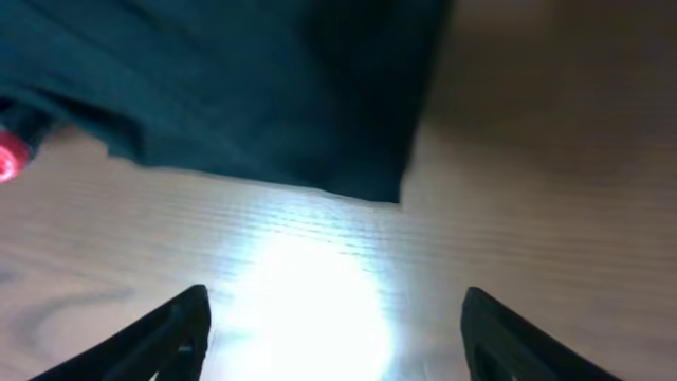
Estimate the straight-line distance from the gripper tips to the black fabric at (264, 90).
11.4 centimetres.
